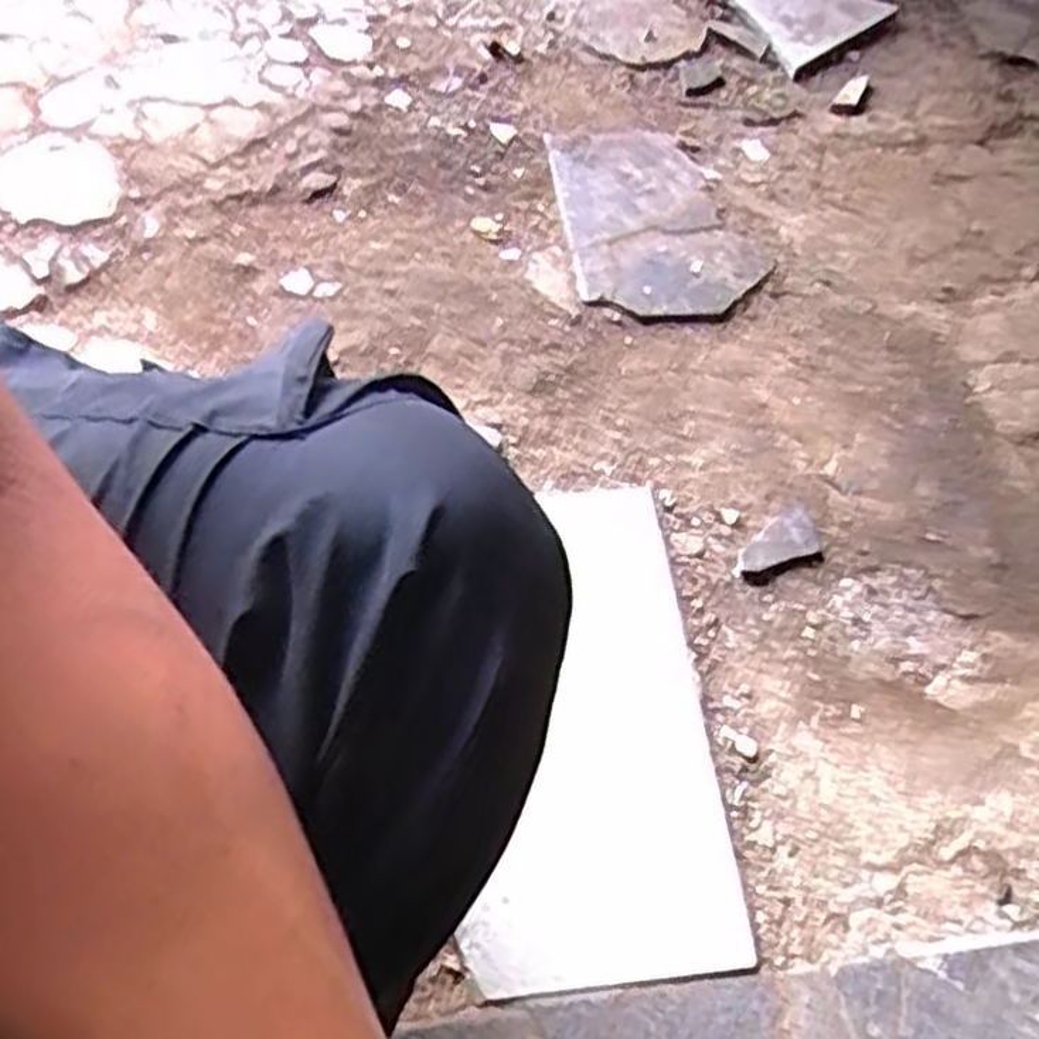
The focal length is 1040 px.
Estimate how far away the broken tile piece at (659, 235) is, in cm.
76.1
